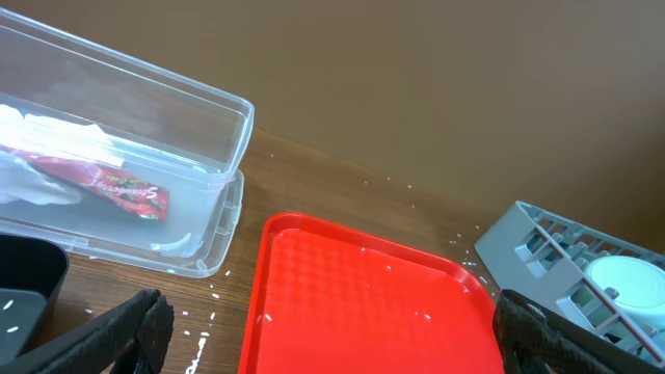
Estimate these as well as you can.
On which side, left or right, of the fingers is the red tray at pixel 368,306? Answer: From what I can see, right.
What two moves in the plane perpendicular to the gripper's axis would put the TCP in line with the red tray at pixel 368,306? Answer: Go 3.7 centimetres to the right and 19.1 centimetres down.
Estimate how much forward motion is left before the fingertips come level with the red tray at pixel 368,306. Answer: 18.7 centimetres in the pointing direction.
